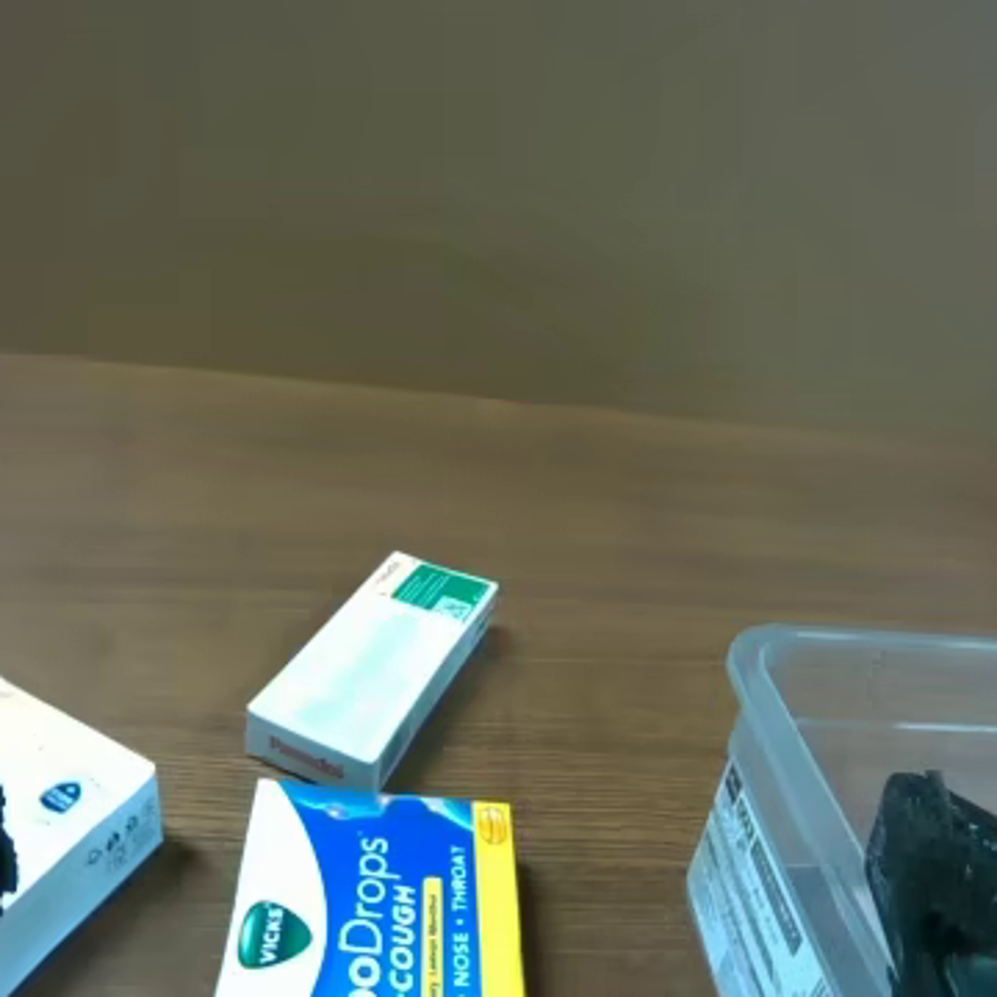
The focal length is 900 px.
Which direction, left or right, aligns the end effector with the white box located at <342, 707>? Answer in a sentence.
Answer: I'd say left.
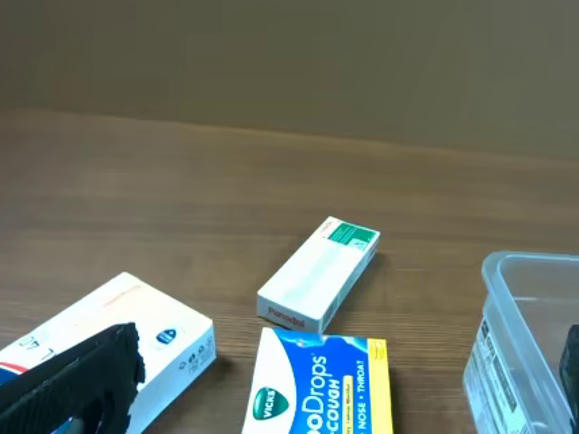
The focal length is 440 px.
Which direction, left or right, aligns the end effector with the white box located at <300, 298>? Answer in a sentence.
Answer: I'd say left.
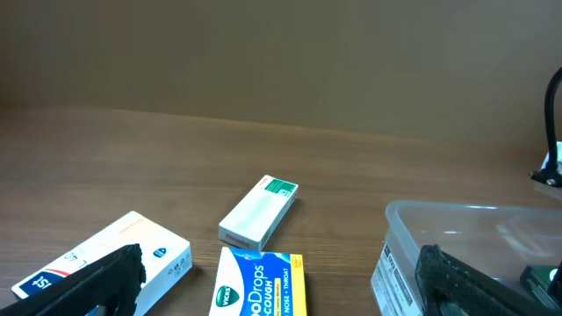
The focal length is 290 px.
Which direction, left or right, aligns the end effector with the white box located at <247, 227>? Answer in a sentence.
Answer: I'd say left.
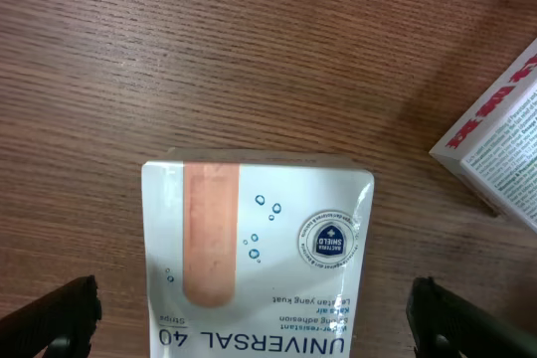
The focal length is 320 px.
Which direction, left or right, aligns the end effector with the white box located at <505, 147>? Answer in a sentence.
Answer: I'd say right.
